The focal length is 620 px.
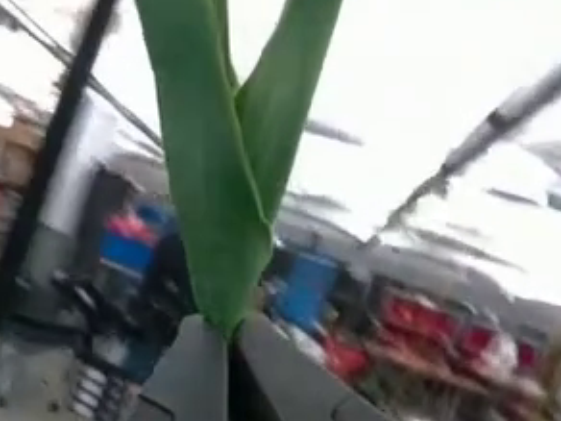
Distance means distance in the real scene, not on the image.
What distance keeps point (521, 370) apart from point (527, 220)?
1.085 metres

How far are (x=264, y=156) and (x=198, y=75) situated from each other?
0.056ft

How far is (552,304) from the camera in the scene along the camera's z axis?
485.8cm

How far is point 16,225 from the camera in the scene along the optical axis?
67.9 centimetres

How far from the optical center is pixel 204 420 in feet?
0.216

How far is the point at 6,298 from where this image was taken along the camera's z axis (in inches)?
26.82

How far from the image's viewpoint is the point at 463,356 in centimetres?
488.3

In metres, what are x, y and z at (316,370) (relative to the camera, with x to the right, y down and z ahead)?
(0.004, 0.021, 0.082)

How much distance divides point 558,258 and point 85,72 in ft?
15.690

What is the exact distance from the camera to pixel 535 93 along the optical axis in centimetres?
245.7

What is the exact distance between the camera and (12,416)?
3384mm

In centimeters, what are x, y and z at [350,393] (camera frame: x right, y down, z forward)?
(0.8, 2.2, 7.6)

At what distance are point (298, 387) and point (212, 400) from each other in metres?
0.011

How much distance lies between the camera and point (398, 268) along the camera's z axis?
4.932 metres

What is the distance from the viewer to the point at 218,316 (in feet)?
0.332

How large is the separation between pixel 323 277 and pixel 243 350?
10.082ft

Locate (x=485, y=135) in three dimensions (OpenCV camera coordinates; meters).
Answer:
(0.870, -0.323, 2.983)

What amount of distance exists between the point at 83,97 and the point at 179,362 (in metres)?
0.675
